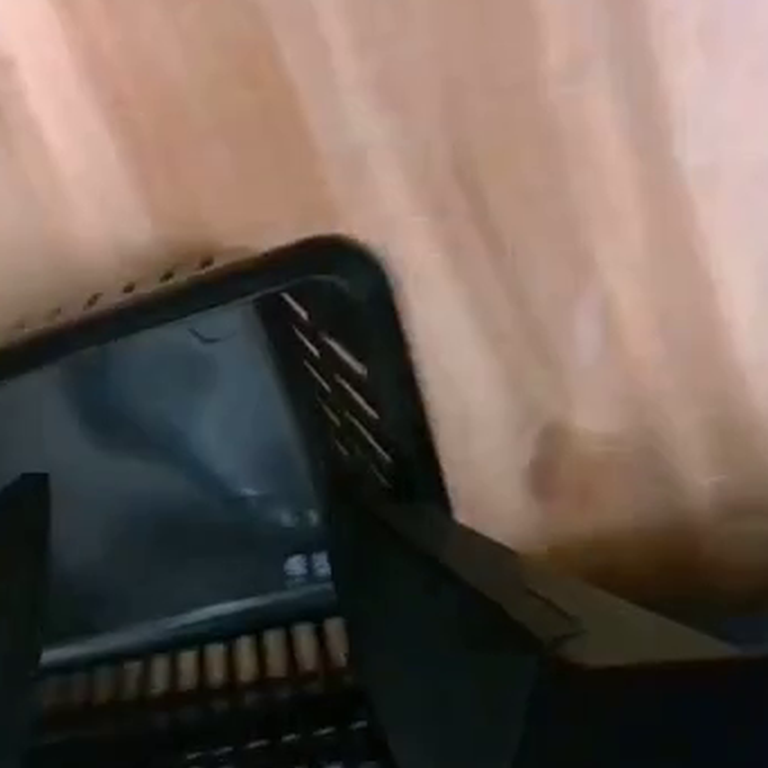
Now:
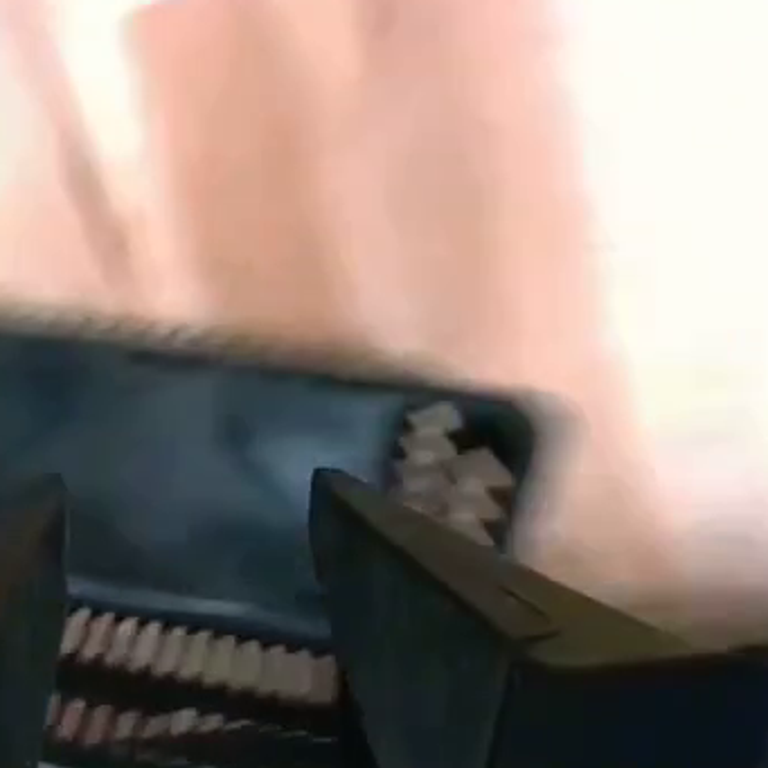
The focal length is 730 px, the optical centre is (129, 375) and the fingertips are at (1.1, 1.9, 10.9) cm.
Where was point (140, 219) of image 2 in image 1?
[12, 65]
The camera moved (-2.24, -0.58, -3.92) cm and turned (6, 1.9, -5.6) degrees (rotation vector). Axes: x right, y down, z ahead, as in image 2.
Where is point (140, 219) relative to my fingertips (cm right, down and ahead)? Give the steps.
In image 1: (12, 65)
Lens distortion: small
Corrected for the turn = (12, 65) rotated by (-6, -1.9, 5.6) degrees = (18, 140)
Disparity in x = 18 - 140 = -122 px
Pixels from centre = 18 - 129 = -111 px
Depth = (focal length · move right - pixels from centre · move ahead) / disparity = (730 · (-2.24) - (-111) · (-3.92)) / (-122) = (-1635.2 - 435.12) / (-122) = -2070.32 / (-122) = 17.0 cm
Right of the camera = (x - centre x) · depth / focal length = (140 - 129) · 17.0 / 730 = 0.3 cm
Down from the camera = (y - centre y) · depth / focal length = (219 - 375) · 17.0 / 730 = -3.6 cm
Offset = (right, down, depth) - fingertips = (0.3, -3.6, 17.0) - (1.1, 1.9, 10.9) = (-0.8, -5.5, 6.1) cm
If I closed now, would that point be between the fingertips? no
